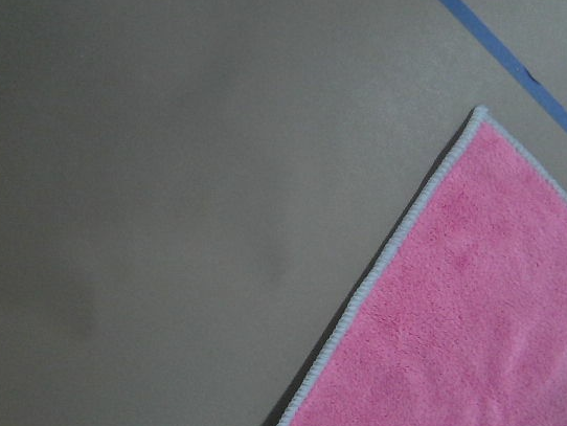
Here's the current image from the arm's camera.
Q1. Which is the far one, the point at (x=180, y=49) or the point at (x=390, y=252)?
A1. The point at (x=390, y=252).

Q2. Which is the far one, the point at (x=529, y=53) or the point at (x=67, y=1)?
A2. The point at (x=529, y=53).

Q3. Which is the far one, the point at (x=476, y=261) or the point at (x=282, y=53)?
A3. The point at (x=476, y=261).

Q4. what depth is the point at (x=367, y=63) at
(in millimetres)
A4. Approximately 253 millimetres.

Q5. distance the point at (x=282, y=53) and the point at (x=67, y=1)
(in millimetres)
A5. Approximately 98 millimetres.

